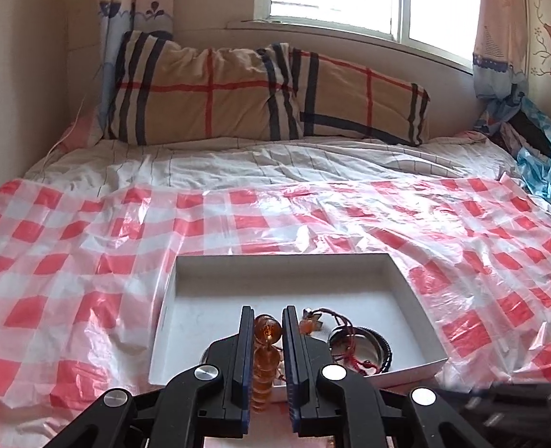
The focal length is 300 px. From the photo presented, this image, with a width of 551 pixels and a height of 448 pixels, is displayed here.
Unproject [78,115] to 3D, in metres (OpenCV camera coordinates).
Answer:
(-0.704, -0.407, 0.844)

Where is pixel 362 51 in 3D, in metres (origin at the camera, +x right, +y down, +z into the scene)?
(0.357, -0.709, 1.023)

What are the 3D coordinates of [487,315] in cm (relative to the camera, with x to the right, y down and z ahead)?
(28.7, 11.6, 30.8)

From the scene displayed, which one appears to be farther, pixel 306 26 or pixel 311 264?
pixel 306 26

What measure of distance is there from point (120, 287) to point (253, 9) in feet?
3.540

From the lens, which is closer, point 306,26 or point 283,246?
point 283,246

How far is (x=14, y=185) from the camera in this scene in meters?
0.458

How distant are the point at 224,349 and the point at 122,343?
0.769ft

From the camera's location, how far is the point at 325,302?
35.3 cm

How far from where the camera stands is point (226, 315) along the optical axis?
1.064ft

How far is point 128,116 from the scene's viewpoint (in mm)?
806

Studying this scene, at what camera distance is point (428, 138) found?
43.89 inches

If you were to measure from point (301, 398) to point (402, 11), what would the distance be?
1573 mm

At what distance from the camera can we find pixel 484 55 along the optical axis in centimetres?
95.4

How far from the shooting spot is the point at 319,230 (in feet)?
1.638

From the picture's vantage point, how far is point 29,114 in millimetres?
669

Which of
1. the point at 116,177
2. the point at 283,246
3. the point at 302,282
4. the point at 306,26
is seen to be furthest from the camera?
the point at 306,26

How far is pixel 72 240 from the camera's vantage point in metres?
0.416

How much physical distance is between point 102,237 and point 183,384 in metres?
0.448

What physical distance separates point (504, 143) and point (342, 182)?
1.086m

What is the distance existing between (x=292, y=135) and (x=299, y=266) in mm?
662

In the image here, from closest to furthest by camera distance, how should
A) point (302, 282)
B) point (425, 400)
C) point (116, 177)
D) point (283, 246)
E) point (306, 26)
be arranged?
point (425, 400)
point (302, 282)
point (283, 246)
point (116, 177)
point (306, 26)

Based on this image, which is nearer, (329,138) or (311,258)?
(311,258)
